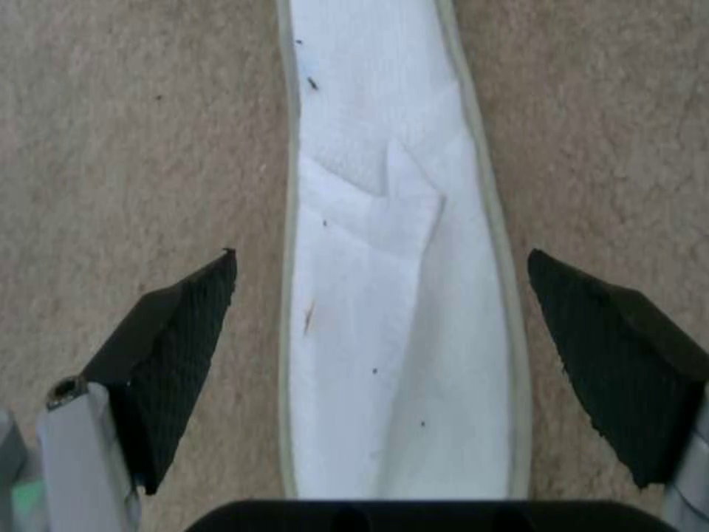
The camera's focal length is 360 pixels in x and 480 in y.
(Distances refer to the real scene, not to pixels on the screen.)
distance between the spot at pixel (x=213, y=95) and the spot at pixel (x=284, y=466) - 15 centimetres.
distance between the spot at pixel (x=625, y=236) and the spot at pixel (x=535, y=331) - 4 centimetres.
distance between the spot at pixel (x=40, y=345) and the spot at pixel (x=257, y=219) - 15 centimetres.
extra camera distance the spot at pixel (x=213, y=95) compared to the spot at pixel (x=284, y=466) - 3 centimetres.
closer to camera (the spot at pixel (x=40, y=345) vs the spot at pixel (x=535, y=331)) - The spot at pixel (x=535, y=331).
the spot at pixel (x=625, y=236) z distance from camera - 13 centimetres.
depth reading for the spot at pixel (x=91, y=143) - 21 centimetres.
